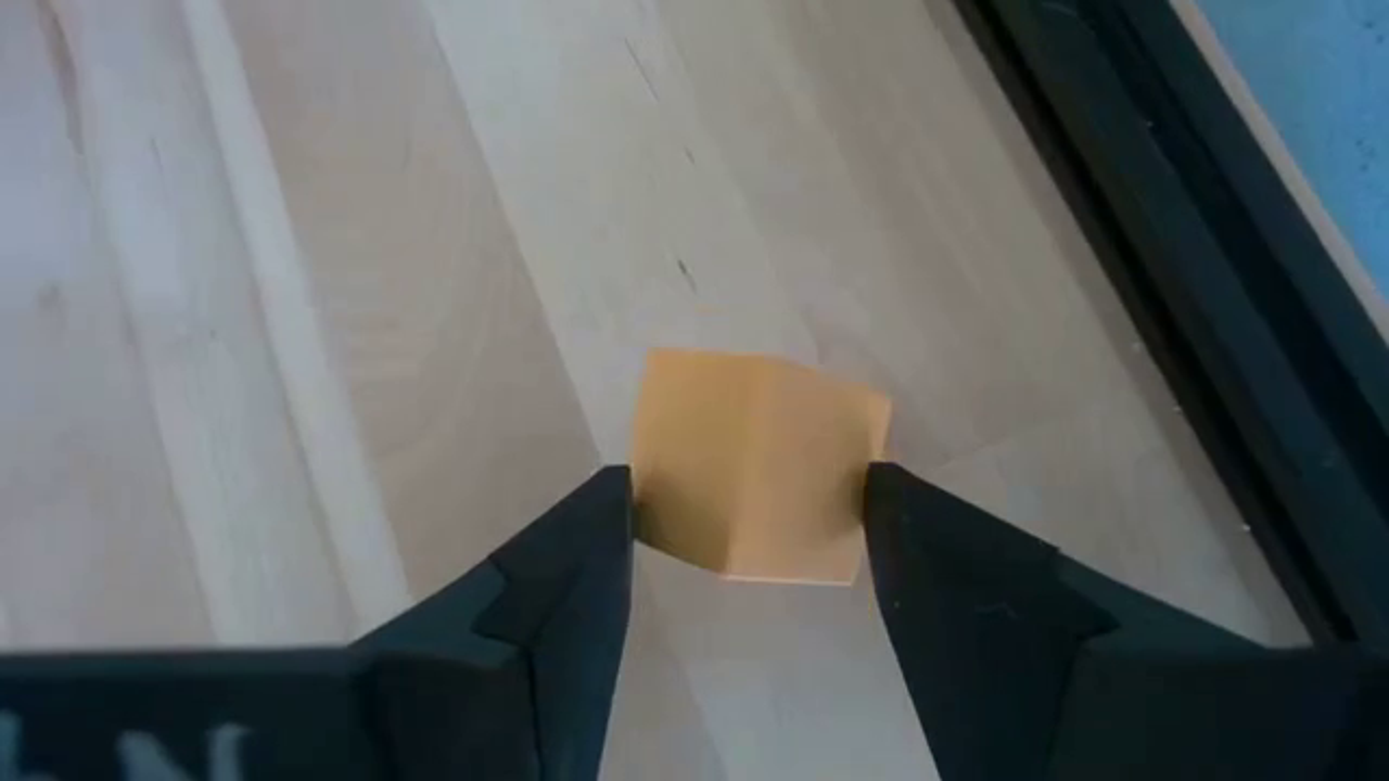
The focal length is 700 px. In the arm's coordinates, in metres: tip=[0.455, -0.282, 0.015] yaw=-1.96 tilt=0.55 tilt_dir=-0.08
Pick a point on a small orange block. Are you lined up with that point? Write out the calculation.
Small orange block: pixel (756, 469)
Spot straight below the gripper: (758, 509)
Error right in the image ≈ 0.001 m
Error up in the image ≈ 0.006 m
Image right, in the arm's axes = (cos(yaw), sin(yaw)) = (cos(-1.96), sin(-1.96)) = (-0.379, -0.925)
Image up, in the arm's axes = (-sin(yaw), cos(yaw)) = (0.925, -0.379)
Move = error right * image right + error up * image up = 0.001 * (-0.379, -0.925) + 0.006 * (0.925, -0.379) = (0.005, -0.003) m
Goal = tip + move = (0.455, -0.282) + (0.005, -0.003) = (0.460, -0.285) m
Distance to move = sqrt(0.005^2 + (-0.003)^2) = 0.006 m
Lined up (within 0.02 m)? 0.006 < 0.02, so yes
